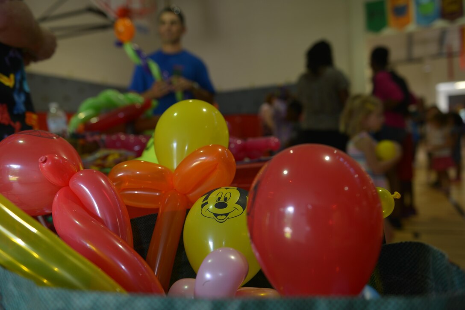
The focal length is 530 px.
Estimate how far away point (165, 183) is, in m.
1.077
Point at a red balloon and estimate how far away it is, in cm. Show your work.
Location: (314, 222)
Opposite edges: (297, 146), (331, 293)
Span in pixels = sqrt((331 - 297)**2 + (293 - 146)**2) = 151 px
Physical span ~ 22.8 cm
Depth = focal length * physical span / span in pixels = 530 * 22.8 / 151 = 80.0 cm
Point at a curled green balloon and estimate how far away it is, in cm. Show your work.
Location: (101, 105)
Opposite edges: (68, 124), (137, 94)
Span in pixels = sqrt((137 - 68)**2 + (124 - 94)**2) = 75 px
Physical span ~ 36.8 cm
Depth = focal length * physical span / span in pixels = 530 * 36.8 / 75 = 260.1 cm
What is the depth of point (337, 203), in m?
0.786
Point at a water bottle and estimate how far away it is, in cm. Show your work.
Location: (57, 119)
Opposite edges: (52, 102), (61, 136)
Span in pixels = sqrt((61 - 52)**2 + (136 - 102)**2) = 35 px
Physical span ~ 17.1 cm
Depth = focal length * physical span / span in pixels = 530 * 17.1 / 35 = 258.9 cm
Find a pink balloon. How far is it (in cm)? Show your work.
Location: (101, 245)
Opposite edges: (53, 202), (163, 294)
Span in pixels = sqrt((163 - 53)**2 + (294 - 202)**2) = 143 px
Physical span ~ 23.9 cm
Depth = focal length * physical span / span in pixels = 530 * 23.9 / 143 = 88.6 cm
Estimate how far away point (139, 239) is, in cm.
104.6
